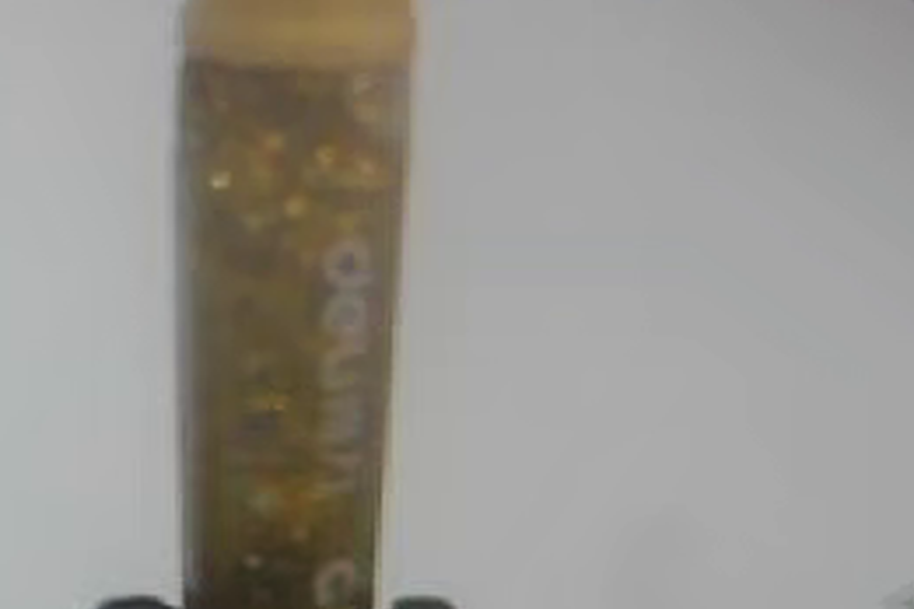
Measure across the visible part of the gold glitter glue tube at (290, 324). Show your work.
Actual size ≈ 1.2 cm
Opposite edges: (185, 319), (388, 329)
Size in pixels = √((388 − 185)² + (329 − 319)²) = 203 px
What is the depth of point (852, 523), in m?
0.481
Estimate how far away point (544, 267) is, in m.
0.572
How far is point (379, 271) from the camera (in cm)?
10.0
